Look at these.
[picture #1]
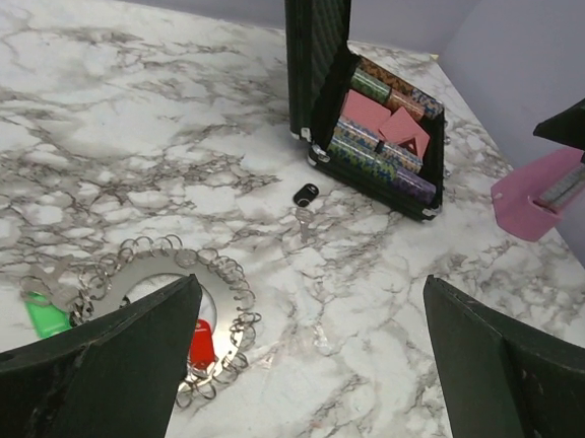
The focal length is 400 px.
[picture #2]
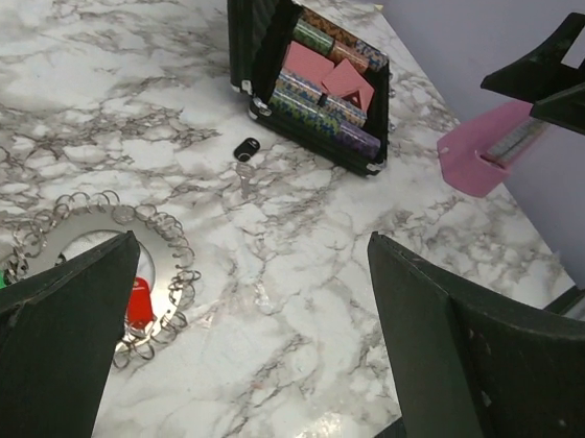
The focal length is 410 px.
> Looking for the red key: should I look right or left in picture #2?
Left.
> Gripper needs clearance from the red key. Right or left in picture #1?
Right.
